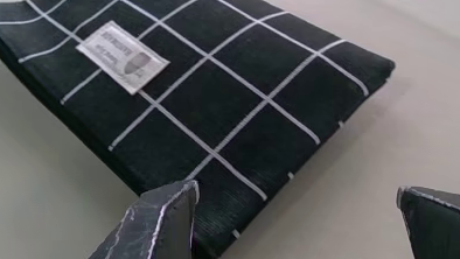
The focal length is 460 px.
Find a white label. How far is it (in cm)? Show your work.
Location: (112, 48)
Opposite edges: (107, 73), (135, 40)
Apparent span = √((135 - 107)² + (73 - 40)²) = 43 px
Real span ≈ 2.3 cm
Distance from the camera = focal length · real span / apparent span = 460 · 2.3 / 43 = 24.6 cm
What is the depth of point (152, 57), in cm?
23.0
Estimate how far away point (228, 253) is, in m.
0.20
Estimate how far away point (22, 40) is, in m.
0.25
